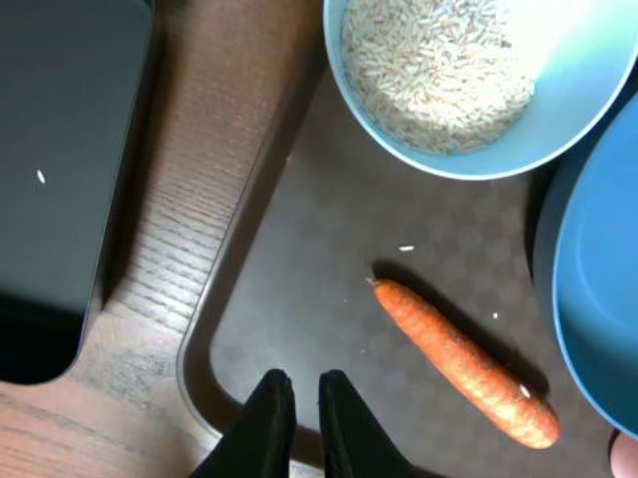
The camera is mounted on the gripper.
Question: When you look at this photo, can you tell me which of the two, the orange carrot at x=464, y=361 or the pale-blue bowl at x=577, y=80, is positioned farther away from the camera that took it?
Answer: orange carrot

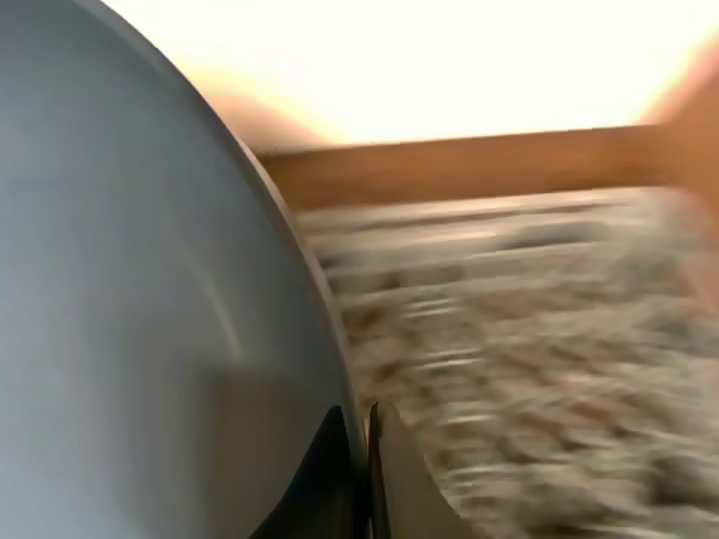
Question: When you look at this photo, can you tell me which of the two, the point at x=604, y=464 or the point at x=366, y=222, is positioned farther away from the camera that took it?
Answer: point at x=366, y=222

